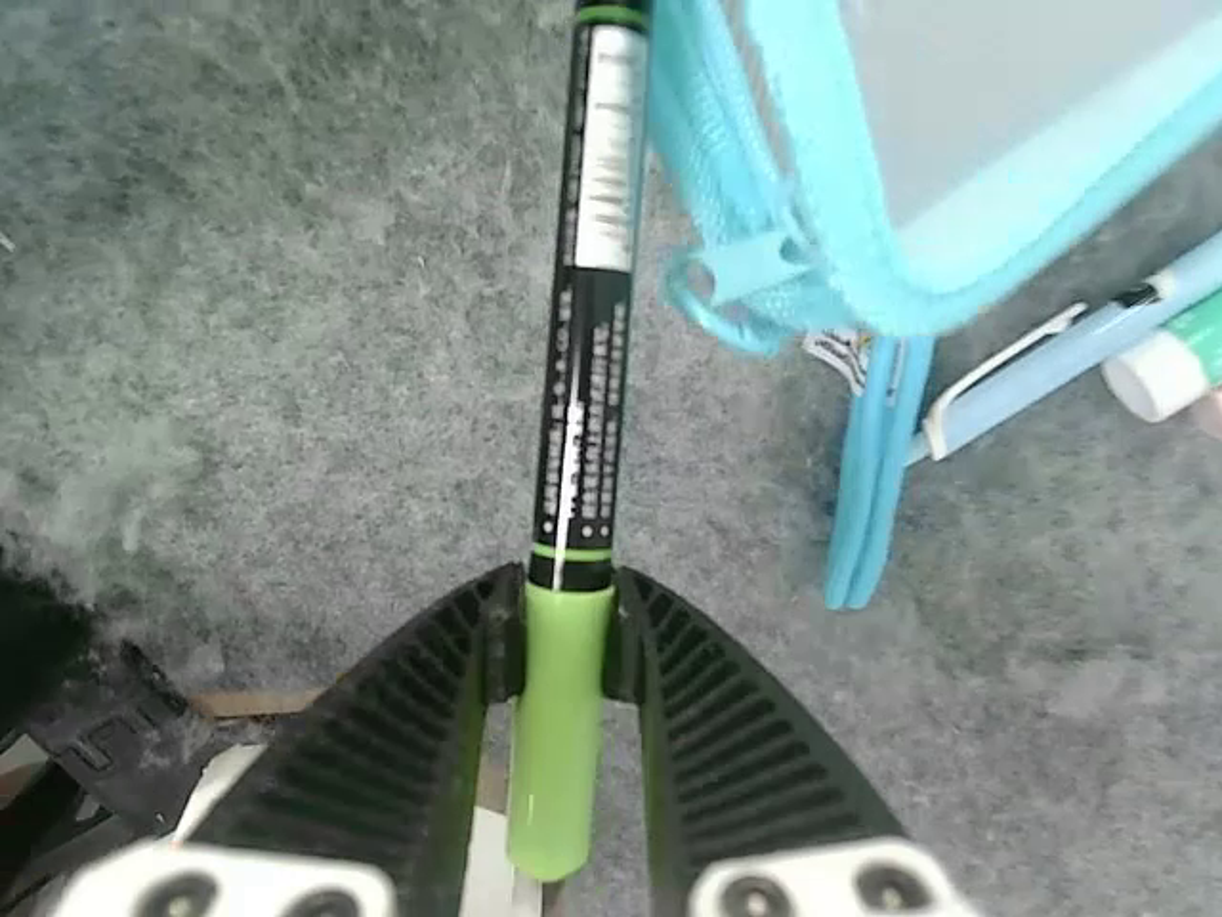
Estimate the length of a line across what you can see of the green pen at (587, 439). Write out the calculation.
Physical span ≈ 1.2 cm
Edge pixels: (541, 437), (620, 442)
Span in the image = √((620 − 541)² + (442 − 437)²) = 79 px
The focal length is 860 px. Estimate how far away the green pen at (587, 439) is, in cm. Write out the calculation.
Depth = focal length × physical span ÷ span in the image = 860 × 1.2 ÷ 79 = 13.1 cm
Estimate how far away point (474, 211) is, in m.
0.193
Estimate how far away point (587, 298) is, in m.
0.124
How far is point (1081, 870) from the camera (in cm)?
26.3
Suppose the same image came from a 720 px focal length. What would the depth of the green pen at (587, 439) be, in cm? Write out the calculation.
Depth = focal length × physical span ÷ span in the image = 720 × 1.2 ÷ 79 = 10.9 cm
